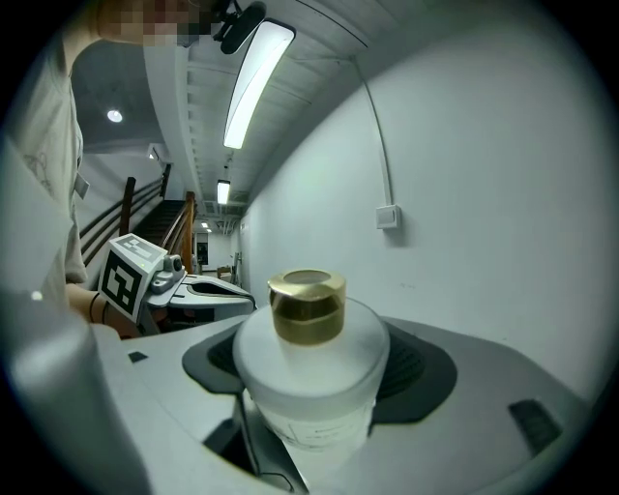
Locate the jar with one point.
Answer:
(310, 387)

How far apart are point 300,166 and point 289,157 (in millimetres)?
323

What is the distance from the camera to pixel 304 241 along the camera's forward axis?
1111mm

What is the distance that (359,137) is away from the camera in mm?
648

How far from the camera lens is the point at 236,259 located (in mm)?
3890

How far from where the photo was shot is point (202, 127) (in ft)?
3.776

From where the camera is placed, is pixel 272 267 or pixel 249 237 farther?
pixel 249 237

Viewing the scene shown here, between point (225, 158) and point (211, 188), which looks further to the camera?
point (211, 188)

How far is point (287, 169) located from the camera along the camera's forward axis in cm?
138.6

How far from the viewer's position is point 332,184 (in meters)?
0.837

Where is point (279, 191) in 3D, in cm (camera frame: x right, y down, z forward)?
(-35.8, -61.1, 157.4)

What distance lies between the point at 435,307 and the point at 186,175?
307.1cm

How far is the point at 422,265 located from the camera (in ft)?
1.446

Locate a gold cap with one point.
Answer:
(306, 304)

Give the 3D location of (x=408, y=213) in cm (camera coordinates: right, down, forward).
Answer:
(36.5, -12.3, 48.0)

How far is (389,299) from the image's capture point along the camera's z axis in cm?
54.2

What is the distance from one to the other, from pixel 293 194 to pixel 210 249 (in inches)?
178.62

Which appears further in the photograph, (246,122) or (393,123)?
(246,122)

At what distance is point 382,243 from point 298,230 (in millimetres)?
745
